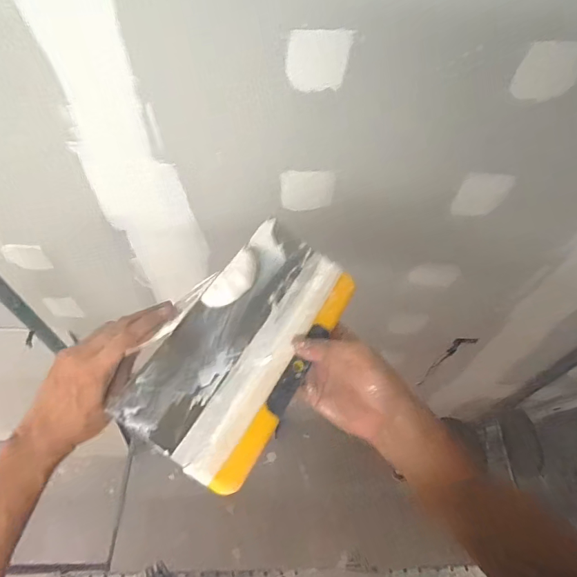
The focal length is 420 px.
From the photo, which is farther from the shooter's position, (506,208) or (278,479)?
(278,479)

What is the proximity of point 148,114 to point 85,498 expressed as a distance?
62.97 inches

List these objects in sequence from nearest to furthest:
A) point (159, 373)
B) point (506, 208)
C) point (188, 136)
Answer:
point (159, 373) < point (188, 136) < point (506, 208)

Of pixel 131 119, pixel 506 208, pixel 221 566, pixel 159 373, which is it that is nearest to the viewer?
pixel 159 373

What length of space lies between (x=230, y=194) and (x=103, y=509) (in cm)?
145.2

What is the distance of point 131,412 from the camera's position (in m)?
0.33

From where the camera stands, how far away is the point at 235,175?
3.452ft

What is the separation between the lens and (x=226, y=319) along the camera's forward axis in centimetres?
38.4

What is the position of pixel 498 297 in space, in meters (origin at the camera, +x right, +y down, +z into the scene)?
(0.706, 0.031, 1.397)

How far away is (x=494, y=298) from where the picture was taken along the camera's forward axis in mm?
1405

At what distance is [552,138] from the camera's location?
3.385ft

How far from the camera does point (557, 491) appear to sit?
5.429 ft

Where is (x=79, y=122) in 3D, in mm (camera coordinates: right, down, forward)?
(-408, -324, 812)

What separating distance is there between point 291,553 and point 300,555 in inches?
1.79

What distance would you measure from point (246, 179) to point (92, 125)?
0.38m

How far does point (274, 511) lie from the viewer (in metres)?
1.97

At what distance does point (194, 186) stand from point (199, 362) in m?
0.75

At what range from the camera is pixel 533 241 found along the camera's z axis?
47.64 inches

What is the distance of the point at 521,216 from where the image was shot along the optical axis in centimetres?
119.4

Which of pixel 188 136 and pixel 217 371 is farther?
pixel 188 136

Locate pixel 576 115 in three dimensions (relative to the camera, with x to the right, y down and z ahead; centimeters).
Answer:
(68.4, -41.0, 98.7)

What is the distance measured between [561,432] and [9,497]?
1818 millimetres

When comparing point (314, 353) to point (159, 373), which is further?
point (314, 353)
